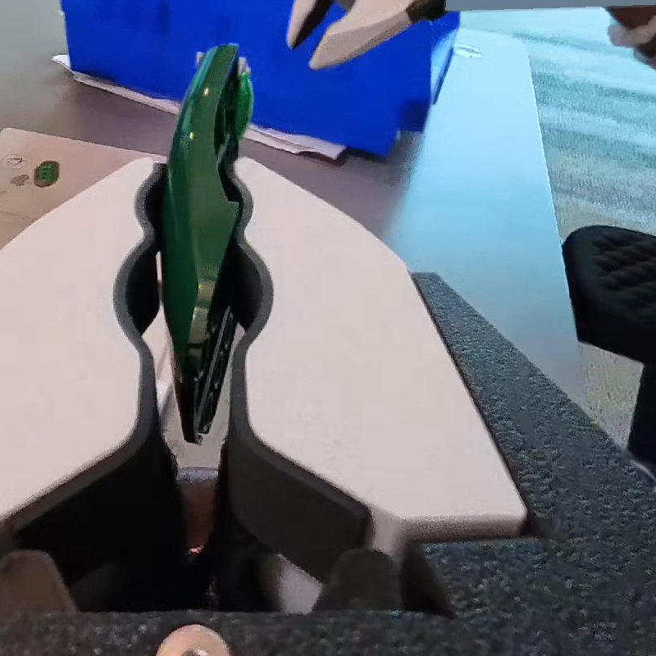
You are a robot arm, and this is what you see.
1. Depth comparison between the spot at pixel 95,348 and the spot at pixel 258,575: which is farther?
The spot at pixel 258,575
2. In three-dimensional space, how far apart are the spot at pixel 544,273 and the booklet near 3,174?
~13.2 in
3. Tell me the distance from the viewpoint to the blue bin near 174,12.
~17.2 in
4. Depth check: is the booklet near 3,174 in front of the spot at pixel 166,86 from the camera's point of view?
Yes
